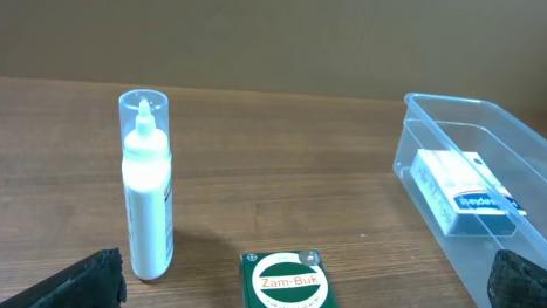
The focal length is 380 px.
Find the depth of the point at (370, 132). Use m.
approximately 0.555m

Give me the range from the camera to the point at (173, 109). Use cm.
approximately 53.6cm

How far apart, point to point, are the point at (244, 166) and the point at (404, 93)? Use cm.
approximately 37.5cm

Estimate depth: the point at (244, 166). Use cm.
approximately 44.3cm

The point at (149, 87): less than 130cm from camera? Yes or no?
yes

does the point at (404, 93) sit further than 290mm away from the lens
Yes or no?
yes

